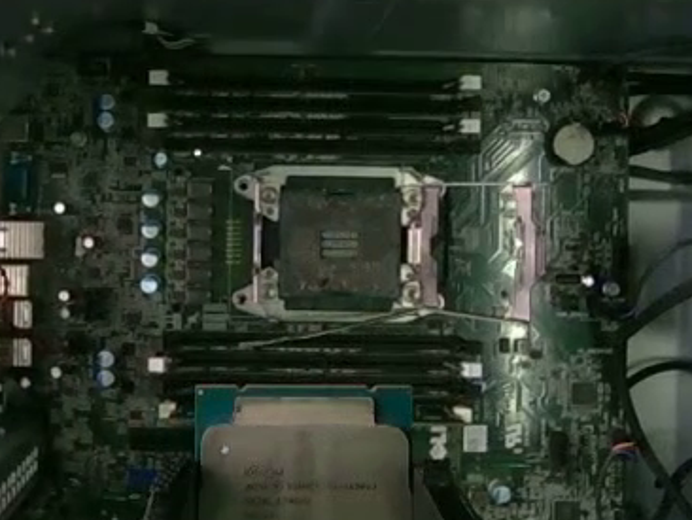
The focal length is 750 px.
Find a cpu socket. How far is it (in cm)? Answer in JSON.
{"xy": [345, 233], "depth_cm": 36.6}
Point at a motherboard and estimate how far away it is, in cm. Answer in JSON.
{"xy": [269, 222], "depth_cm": 36.7}
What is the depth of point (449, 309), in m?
0.369
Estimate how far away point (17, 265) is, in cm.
34.1
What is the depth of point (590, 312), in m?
0.369
